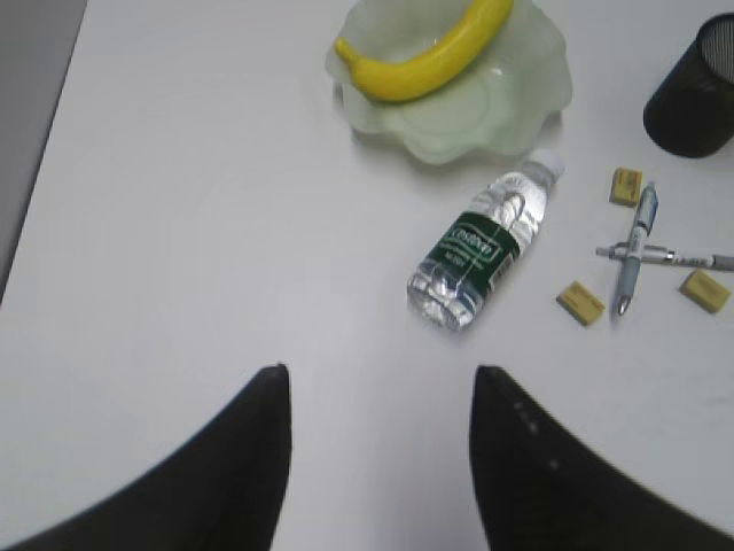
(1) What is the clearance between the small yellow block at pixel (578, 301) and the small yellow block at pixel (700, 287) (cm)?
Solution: 7.1
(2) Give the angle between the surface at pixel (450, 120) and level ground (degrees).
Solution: 1
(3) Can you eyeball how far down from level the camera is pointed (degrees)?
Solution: 69
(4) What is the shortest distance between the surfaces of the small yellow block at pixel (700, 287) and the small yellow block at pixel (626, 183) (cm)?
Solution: 7.4
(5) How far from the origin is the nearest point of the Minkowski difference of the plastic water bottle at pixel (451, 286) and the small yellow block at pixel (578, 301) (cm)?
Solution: 4.7
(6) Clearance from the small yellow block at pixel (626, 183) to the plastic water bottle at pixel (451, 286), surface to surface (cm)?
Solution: 5.5
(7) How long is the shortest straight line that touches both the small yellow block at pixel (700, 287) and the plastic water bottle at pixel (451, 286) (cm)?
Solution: 12.6
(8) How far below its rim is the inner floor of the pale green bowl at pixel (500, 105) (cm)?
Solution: 4.9
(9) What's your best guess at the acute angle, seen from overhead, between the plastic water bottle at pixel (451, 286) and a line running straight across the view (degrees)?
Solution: 51
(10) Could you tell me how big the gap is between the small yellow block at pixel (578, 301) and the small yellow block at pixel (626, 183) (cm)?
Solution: 9.0
